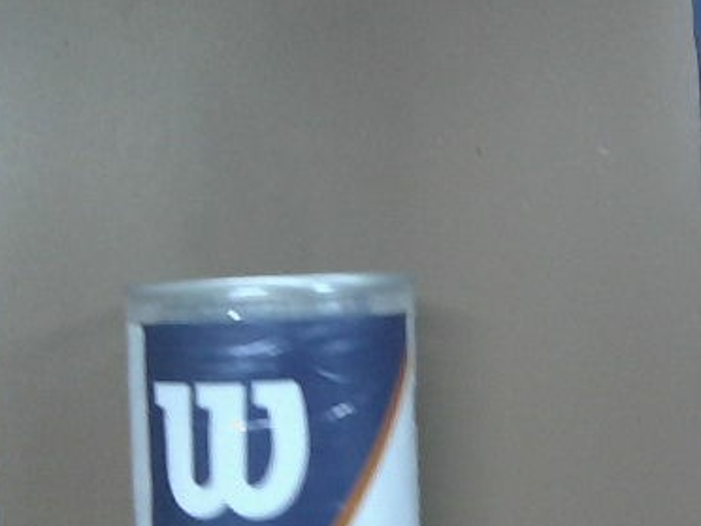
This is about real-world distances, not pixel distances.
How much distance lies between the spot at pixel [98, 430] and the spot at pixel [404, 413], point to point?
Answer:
9.3 centimeters
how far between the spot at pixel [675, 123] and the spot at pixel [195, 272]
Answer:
16.4 centimeters
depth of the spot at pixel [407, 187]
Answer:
27.4 centimeters
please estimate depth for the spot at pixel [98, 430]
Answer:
25.8 centimeters
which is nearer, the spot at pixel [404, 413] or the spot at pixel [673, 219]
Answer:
The spot at pixel [404, 413]
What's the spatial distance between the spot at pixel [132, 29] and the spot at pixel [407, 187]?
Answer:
9.3 centimeters
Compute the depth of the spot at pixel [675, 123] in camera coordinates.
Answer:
28.7 centimeters
